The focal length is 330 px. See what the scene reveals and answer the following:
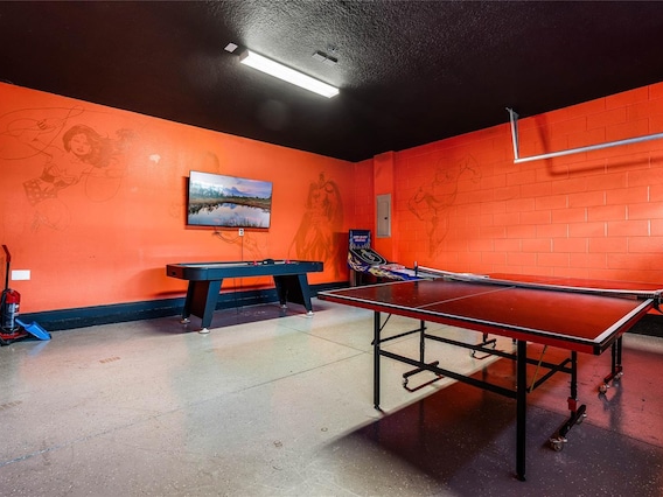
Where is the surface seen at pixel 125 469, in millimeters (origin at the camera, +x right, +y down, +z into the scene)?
(-976, 1047, 1550)

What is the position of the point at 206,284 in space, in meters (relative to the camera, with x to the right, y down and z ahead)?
(-1.64, 0.46, 4.27)

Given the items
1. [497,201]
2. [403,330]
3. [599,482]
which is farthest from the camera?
[497,201]

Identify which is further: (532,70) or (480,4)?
(532,70)

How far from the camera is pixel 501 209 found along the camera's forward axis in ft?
16.6

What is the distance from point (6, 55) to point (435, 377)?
5.00 meters

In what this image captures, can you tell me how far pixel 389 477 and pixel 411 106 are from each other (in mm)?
4263

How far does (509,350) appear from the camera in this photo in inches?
131

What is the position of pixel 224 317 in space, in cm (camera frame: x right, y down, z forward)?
(-157, 102, 480)

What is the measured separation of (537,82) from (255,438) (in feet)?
14.8

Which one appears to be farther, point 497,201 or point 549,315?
point 497,201

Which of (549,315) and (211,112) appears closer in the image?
(549,315)

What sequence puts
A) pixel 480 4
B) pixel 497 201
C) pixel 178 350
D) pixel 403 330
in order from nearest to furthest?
pixel 480 4 < pixel 178 350 < pixel 403 330 < pixel 497 201

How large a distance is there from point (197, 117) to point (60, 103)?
5.25ft

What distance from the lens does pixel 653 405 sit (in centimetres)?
218

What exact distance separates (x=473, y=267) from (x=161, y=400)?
15.5 ft

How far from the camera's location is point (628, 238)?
3.99 meters

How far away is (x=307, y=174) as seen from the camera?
6600 mm

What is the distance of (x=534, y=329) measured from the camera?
125 cm

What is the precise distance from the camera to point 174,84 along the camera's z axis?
12.6 feet

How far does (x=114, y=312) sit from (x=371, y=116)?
14.7 ft

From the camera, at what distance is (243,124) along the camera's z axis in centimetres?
508

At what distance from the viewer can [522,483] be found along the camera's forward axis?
1.48 metres
